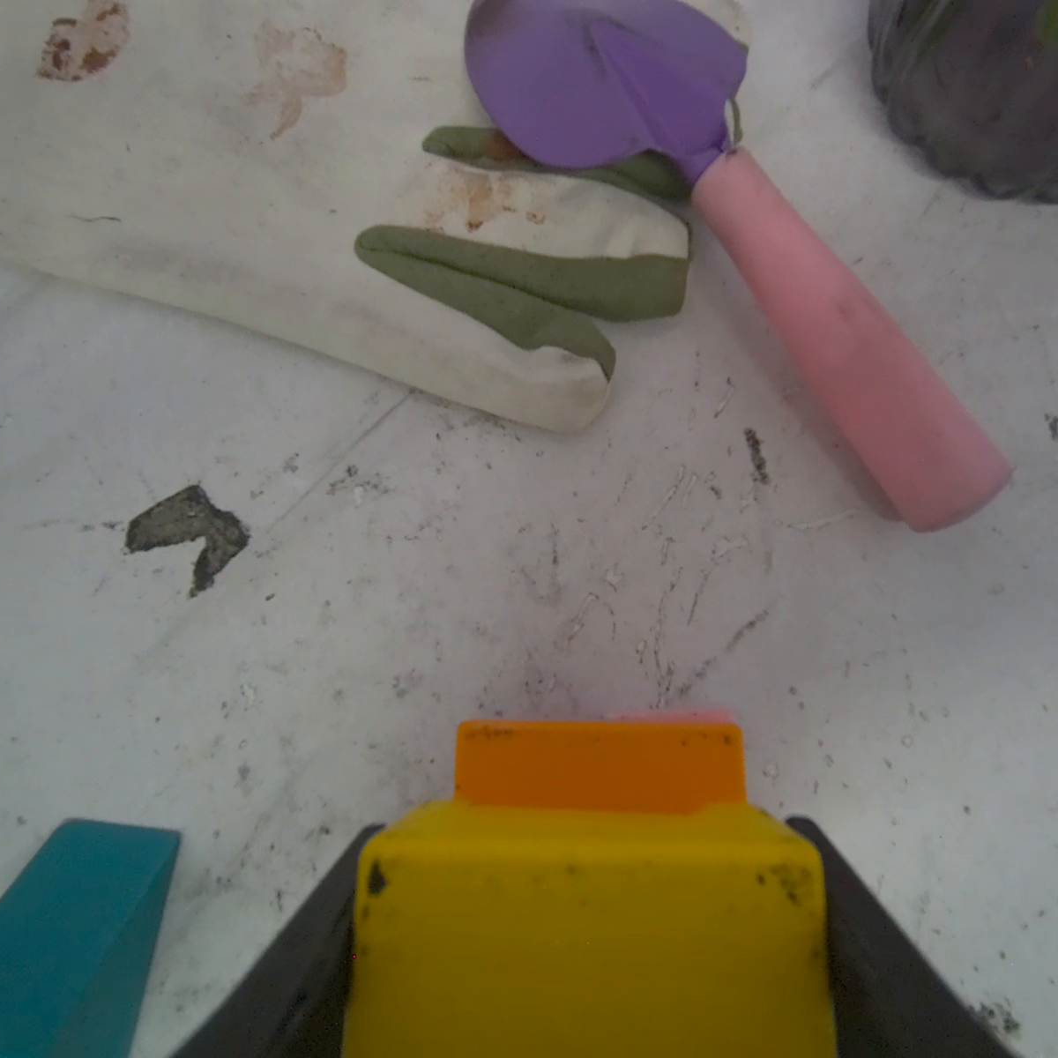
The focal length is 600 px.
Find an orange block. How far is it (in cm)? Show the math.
Pixel: (672, 769)
Edges: (456, 766), (744, 766)
Size in pixels = 744 − 456 = 288 px
Actual size ≈ 5.6 cm
Distance from the camera = focal length × actual size / size in pixels = 600 × 5.6 / 288 = 11.7 cm
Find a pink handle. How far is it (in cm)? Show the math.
Pixel: (936, 465)
Edges: (703, 174), (973, 512)
Size in pixels = √((973 − 703)² + (512 − 174)²) = 433 px
Actual size ≈ 10.1 cm
Distance from the camera = focal length × actual size / size in pixels = 600 × 10.1 / 433 = 14.0 cm
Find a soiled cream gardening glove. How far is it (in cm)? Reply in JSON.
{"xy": [249, 163], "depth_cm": 17.5}
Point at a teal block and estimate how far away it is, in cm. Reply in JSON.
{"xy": [37, 989], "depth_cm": 11.6}
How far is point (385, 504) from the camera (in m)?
0.161
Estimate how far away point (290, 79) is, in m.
0.180
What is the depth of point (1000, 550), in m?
0.158
